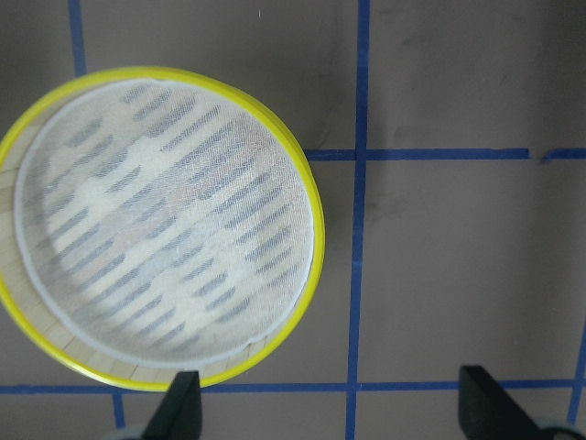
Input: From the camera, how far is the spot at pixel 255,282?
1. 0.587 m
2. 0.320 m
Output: 2.
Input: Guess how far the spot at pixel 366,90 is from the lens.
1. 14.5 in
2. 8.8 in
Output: 1.
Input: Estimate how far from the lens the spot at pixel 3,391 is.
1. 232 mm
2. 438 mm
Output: 2.
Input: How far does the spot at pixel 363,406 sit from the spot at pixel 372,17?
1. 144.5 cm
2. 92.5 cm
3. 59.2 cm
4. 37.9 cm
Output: 4.
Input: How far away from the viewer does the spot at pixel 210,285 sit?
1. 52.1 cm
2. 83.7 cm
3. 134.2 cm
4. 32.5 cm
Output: 4.
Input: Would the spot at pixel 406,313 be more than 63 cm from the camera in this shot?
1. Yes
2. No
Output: 2.
